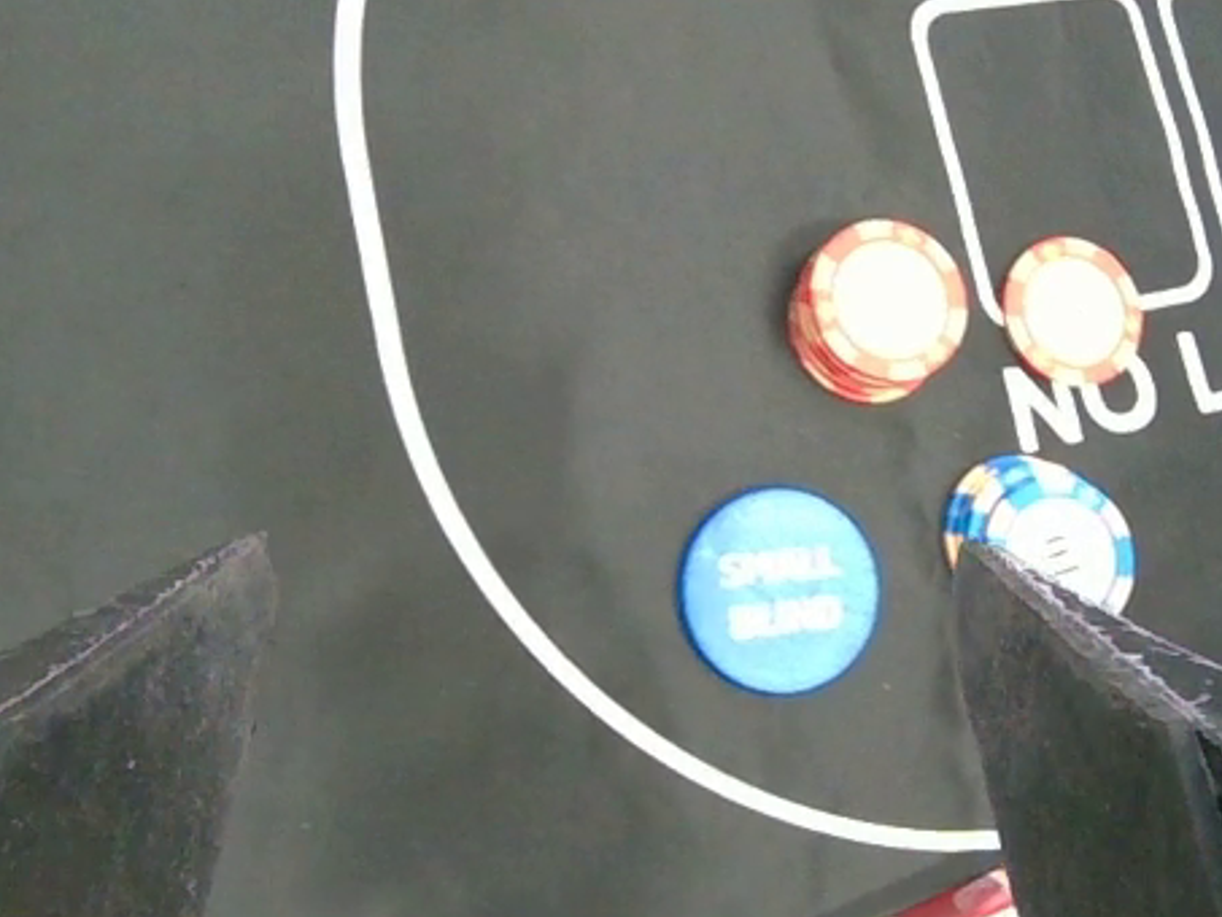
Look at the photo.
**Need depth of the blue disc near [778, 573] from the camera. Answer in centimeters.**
27.7 cm

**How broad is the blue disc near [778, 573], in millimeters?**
48 mm

